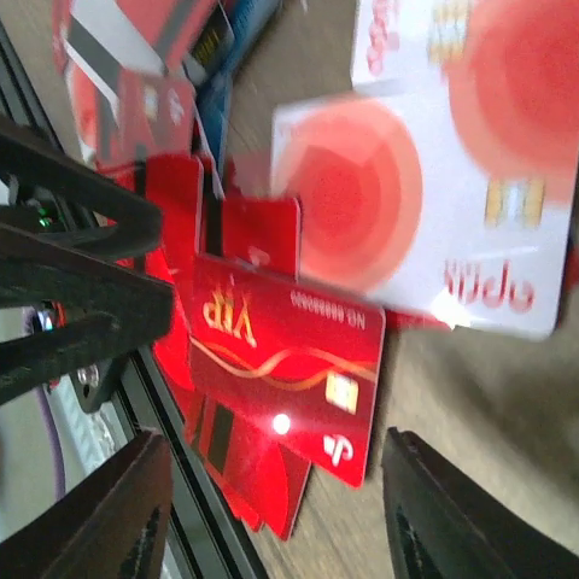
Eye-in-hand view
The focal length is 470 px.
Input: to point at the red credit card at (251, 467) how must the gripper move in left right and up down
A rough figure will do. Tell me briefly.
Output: Just 1 cm to the left and 6 cm down.
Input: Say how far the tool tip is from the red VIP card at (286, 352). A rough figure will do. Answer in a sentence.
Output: I estimate 5 cm.
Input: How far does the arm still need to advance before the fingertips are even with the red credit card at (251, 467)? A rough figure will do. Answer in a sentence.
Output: I'd say 5 cm.
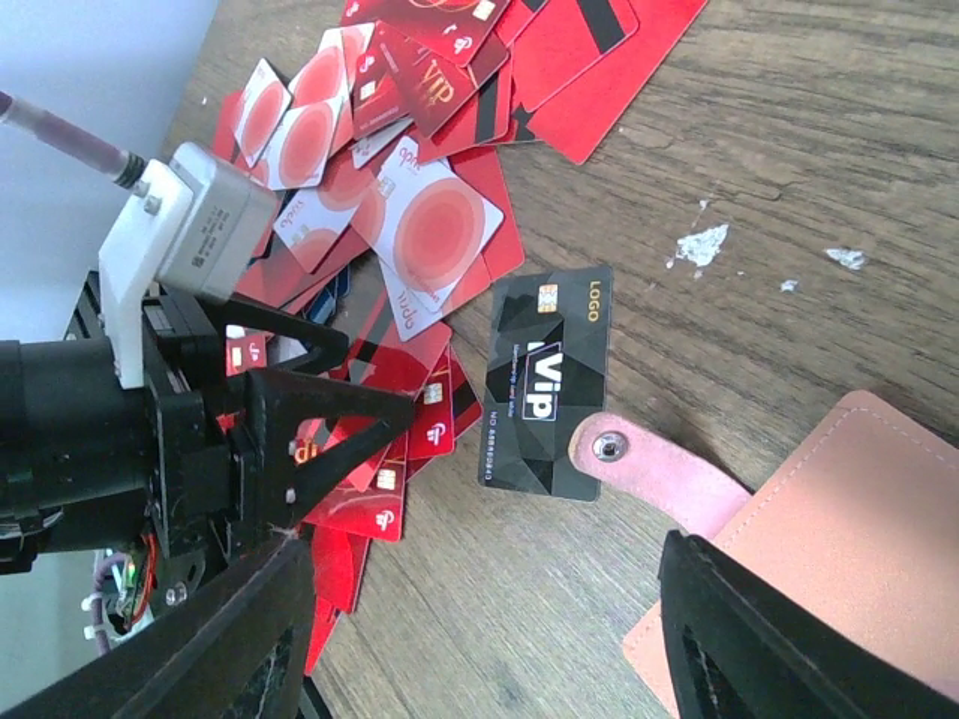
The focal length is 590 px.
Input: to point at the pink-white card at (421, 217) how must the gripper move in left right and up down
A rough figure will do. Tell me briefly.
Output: Just 3 cm to the left and 1 cm up.
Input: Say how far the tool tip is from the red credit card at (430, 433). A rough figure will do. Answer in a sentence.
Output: I estimate 16 cm.
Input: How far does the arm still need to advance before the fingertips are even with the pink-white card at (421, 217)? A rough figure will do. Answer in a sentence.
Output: I'd say 21 cm.
